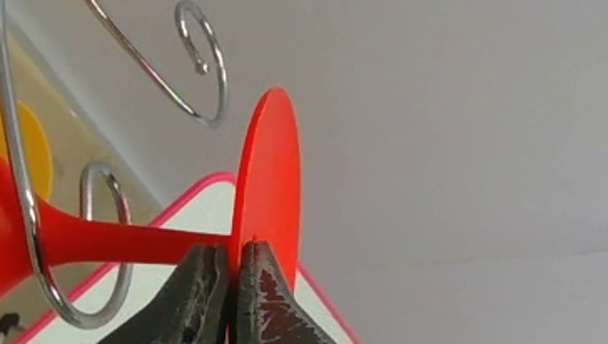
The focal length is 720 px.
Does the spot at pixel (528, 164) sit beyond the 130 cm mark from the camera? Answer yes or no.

no

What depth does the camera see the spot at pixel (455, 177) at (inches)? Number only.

33.8

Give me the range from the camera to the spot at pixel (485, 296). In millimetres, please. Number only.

997

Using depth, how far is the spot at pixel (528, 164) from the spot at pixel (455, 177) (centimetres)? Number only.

8.4

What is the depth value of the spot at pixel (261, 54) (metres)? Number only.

0.705

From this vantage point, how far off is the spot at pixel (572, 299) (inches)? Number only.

37.9

